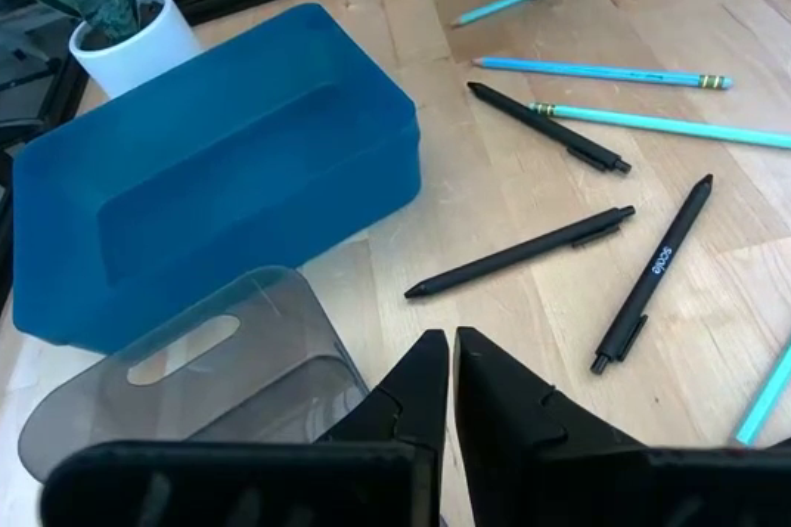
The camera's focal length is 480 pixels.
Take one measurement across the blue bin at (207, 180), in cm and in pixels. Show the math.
True size ≈ 25.4 cm
Edge pixels: (15, 280), (394, 85)
Apparent size = √((394 − 15)² + (280 − 85)²) = 426 px
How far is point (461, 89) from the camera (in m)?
0.383
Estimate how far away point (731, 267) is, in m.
0.256
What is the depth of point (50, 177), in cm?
35.9
